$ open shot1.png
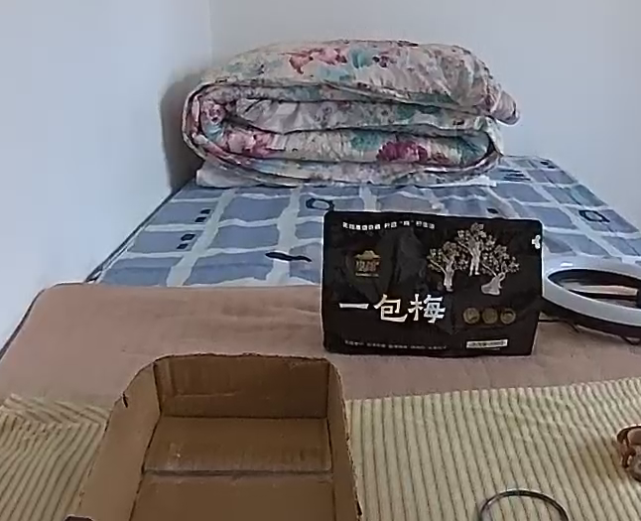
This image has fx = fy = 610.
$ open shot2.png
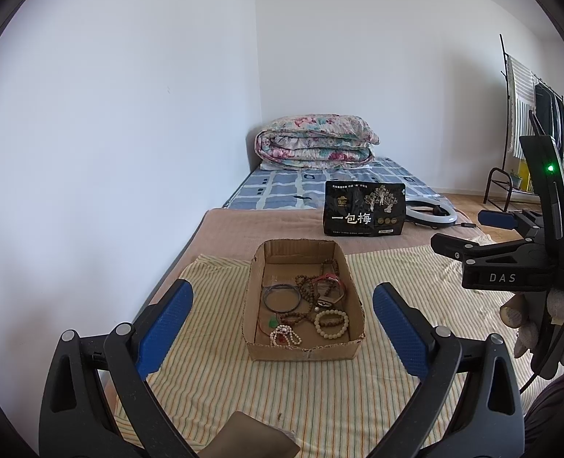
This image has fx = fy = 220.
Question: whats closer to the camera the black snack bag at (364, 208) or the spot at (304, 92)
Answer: the black snack bag at (364, 208)

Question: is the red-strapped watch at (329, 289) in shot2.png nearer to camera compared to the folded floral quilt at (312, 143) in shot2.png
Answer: yes

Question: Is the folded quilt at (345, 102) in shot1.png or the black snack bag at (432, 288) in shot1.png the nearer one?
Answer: the black snack bag

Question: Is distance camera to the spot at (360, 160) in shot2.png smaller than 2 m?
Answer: yes

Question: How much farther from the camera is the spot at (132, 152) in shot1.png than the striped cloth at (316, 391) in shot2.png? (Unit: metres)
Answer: 0.90 m

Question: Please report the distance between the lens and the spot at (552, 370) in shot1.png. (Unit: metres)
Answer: about 0.62 m

